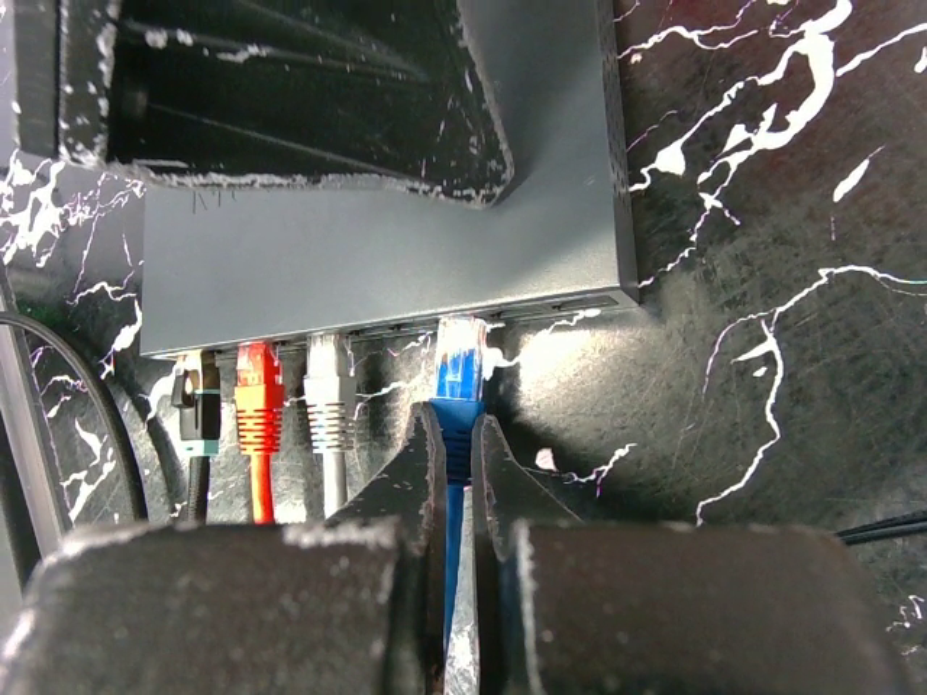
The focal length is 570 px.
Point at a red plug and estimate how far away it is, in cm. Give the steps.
Location: (258, 391)
Opposite edges: (238, 433), (280, 433)
Size in pixels = 280 − 238 = 42 px
Actual size ≈ 1.3 cm
Distance = focal length × actual size / size in pixels = 570 × 1.3 / 42 = 17.6 cm
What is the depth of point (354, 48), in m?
0.091
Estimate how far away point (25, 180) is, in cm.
27.9
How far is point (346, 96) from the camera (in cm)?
9.7
